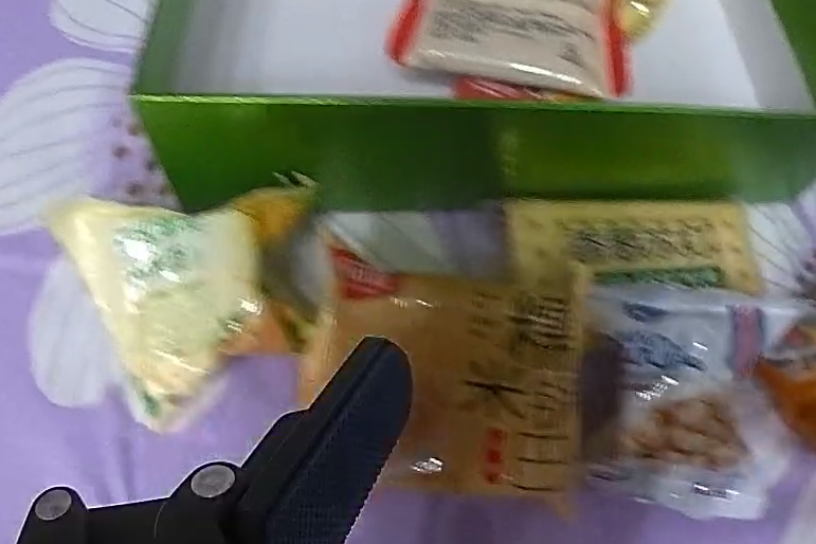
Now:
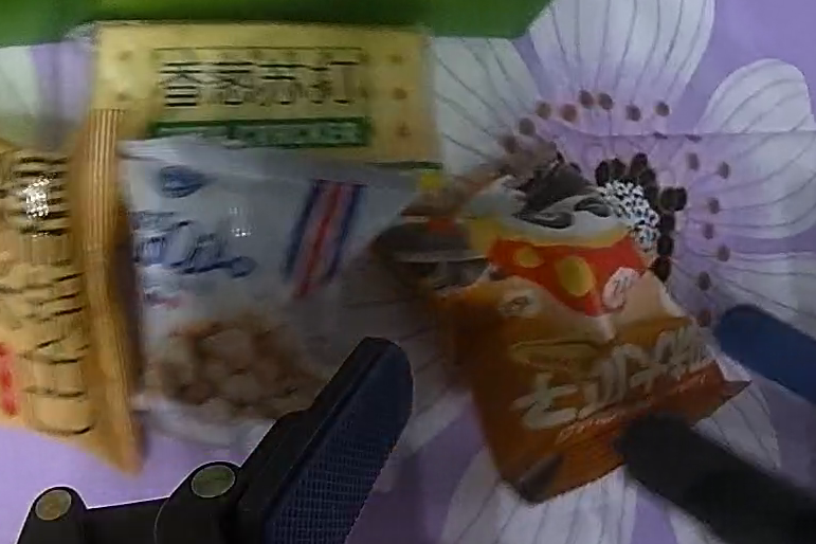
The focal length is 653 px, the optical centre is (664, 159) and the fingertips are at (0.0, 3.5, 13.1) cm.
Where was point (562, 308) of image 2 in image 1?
out of view
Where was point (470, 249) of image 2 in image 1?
[815, 346]
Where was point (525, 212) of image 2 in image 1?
out of view
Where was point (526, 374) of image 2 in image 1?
out of view
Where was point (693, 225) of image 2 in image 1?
out of view
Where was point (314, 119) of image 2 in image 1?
[687, 268]
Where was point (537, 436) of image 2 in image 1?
out of view
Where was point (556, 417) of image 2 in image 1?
out of view
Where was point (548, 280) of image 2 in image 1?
out of view
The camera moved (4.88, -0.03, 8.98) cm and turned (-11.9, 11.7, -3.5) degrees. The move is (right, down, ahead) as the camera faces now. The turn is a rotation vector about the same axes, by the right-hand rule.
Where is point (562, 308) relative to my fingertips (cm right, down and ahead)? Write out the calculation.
In image 1: out of view, so can't triangulate
Depth ~ 14.8 cm
Right of the camera ~ -2.4 cm
Down from the camera ~ 3.5 cm
From the fingertips = (right, down, depth) - fingertips = (-2.4, 3.5, 14.8) - (0.0, 3.5, 13.1) = (-2.4, 0.0, 1.7) cm
If I closed now, would that point be between the fingertips? no
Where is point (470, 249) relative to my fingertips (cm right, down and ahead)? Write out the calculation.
In image 1: (815, 346)
Lens distortion: too large to triangulate
Depth ~ 14.5 cm
Right of the camera ~ -4.5 cm
Down from the camera ~ 2.1 cm
From the fingertips = (right, down, depth) - fingertips = (-4.5, 2.1, 14.5) - (0.0, 3.5, 13.1) = (-4.5, -1.4, 1.4) cm
If I closed now, would that point be between the fingertips? no
